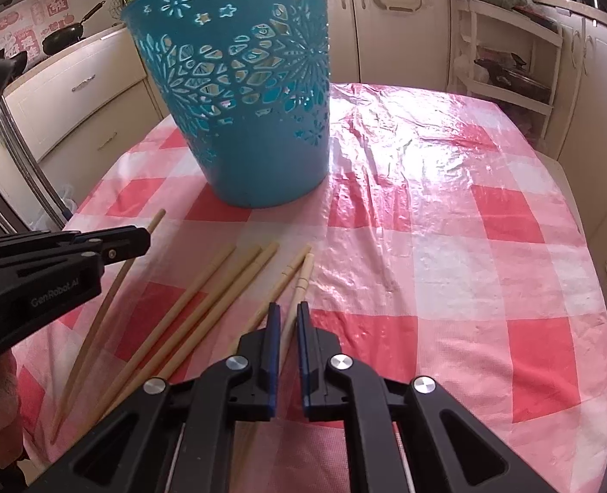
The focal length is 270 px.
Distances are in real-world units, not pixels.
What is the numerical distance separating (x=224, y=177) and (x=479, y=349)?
0.180 meters

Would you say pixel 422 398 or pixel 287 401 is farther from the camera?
pixel 287 401

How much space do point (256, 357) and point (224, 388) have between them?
0.069 feet

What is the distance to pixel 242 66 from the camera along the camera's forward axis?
4.01 inches

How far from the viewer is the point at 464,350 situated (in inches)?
4.10

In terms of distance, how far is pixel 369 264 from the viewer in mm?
144

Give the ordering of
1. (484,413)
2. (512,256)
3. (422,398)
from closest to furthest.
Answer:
(422,398), (484,413), (512,256)

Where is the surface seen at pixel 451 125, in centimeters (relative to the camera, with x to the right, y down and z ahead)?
(16.1, -13.0, 23.2)

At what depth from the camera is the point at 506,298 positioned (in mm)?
116

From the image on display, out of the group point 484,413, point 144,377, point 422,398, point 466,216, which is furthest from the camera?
point 466,216

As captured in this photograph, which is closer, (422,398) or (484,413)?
(422,398)

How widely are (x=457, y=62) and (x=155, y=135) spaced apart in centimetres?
91.9

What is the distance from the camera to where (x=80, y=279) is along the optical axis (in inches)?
2.95

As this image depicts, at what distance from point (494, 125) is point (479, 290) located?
0.237 meters

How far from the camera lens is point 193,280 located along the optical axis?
0.152 m

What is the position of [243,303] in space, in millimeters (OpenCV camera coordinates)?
(-32, 31, 139)

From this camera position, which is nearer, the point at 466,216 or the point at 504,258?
the point at 504,258

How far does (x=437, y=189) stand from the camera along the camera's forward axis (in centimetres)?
17.6

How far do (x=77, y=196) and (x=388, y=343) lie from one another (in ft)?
4.206

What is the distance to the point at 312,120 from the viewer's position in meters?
0.148

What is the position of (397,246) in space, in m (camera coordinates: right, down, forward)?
(0.055, 0.000, 0.150)

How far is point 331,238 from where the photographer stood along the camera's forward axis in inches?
6.31

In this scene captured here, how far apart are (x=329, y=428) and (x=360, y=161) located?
0.188m
